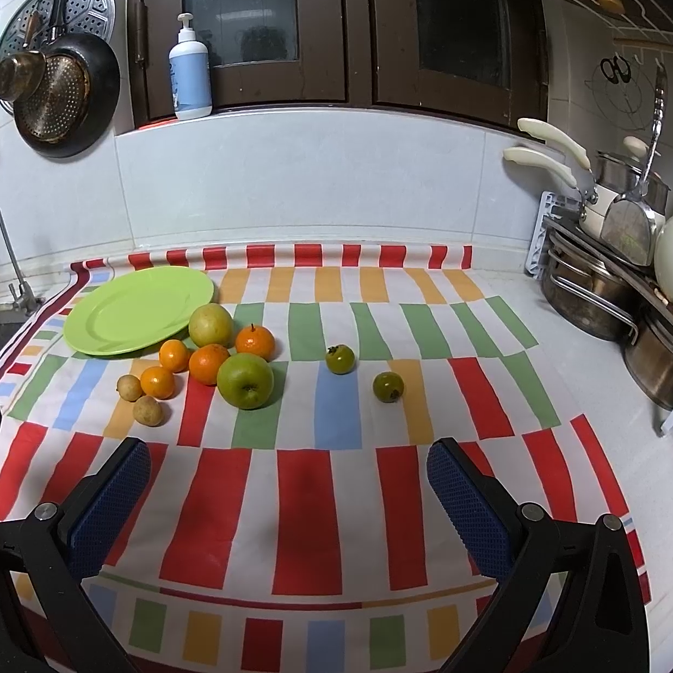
<question>If your eyes travel down the frame, which of the soap bottle at (195, 99) or the green apple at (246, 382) is the final one they meet?</question>
<answer>the green apple</answer>
<question>Working up from the photo's lower edge, would the green apple be met sooner than the soap bottle at (195, 99)?</question>
<answer>yes</answer>
